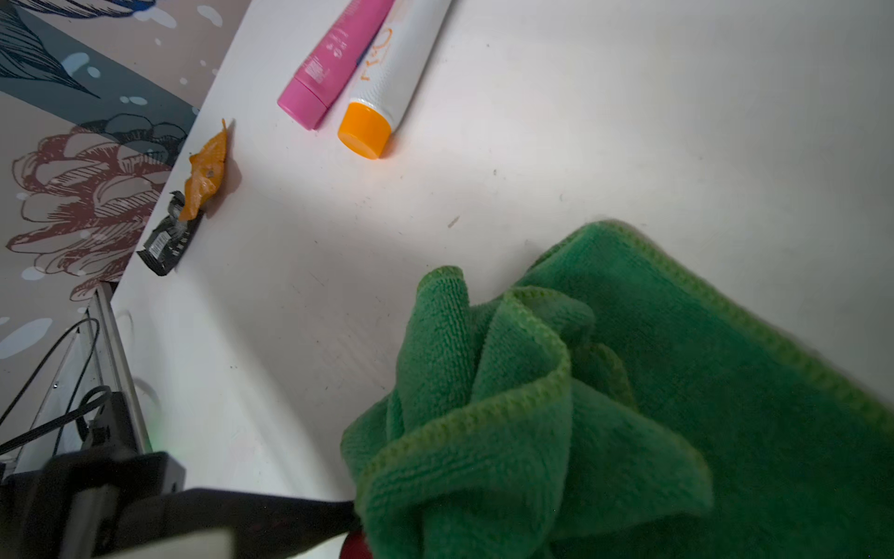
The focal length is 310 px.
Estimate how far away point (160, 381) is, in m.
0.300
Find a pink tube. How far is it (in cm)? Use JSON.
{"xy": [321, 78], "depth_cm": 21.9}
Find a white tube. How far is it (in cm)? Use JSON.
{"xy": [392, 64], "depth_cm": 16.8}
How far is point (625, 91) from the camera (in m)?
0.115
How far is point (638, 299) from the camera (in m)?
0.099
